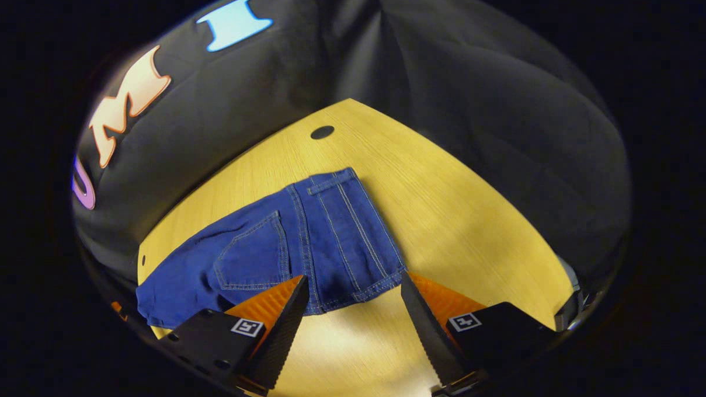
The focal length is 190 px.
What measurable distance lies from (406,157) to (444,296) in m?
0.23

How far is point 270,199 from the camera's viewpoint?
0.25 metres

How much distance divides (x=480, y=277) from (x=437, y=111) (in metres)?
0.66

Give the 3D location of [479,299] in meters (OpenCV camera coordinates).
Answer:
(0.125, 0.112, 0.126)

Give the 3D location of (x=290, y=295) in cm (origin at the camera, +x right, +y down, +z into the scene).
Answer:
(-4.2, 7.4, 10.5)

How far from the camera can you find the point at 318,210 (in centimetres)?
22.1

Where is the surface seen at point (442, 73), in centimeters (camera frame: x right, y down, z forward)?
(28.1, -44.4, 40.9)

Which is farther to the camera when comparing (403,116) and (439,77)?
(403,116)

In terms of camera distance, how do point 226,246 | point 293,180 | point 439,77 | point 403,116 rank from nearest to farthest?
point 226,246, point 293,180, point 439,77, point 403,116

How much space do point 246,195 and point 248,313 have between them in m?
0.30

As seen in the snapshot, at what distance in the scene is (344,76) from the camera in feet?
1.46

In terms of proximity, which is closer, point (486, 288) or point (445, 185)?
point (486, 288)

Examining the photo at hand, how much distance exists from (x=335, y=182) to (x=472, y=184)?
0.594 feet

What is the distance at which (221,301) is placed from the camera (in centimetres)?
15.9

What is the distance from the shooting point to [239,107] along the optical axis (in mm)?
348

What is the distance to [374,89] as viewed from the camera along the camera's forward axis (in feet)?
1.73

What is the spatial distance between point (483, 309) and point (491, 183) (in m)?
0.70

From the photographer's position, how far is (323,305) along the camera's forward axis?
15.2 centimetres

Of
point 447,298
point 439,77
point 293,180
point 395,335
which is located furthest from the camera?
point 439,77

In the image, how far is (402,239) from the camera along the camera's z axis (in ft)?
0.64

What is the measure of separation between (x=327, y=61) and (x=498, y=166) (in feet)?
2.18

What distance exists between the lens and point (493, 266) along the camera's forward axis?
5.59 inches

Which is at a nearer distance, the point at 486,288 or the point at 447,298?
the point at 447,298
